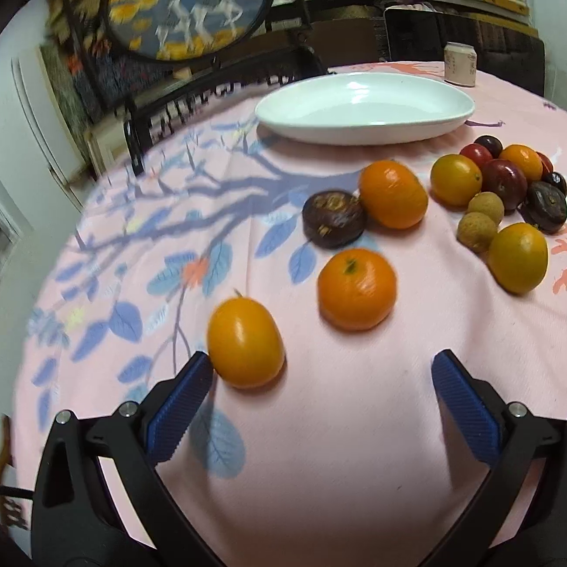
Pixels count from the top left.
The arm must reach the dark fruit at [503, 178], starting from the orange fruit at [356, 286]; which direction across the image is that, left or right? Answer in JSON.
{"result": "right"}

When pixel columns are numbered from the right, which object has the smaller column index, the orange fruit at [356, 286] or the dark fruit at [503, 178]? Answer in JSON.
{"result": "the dark fruit"}

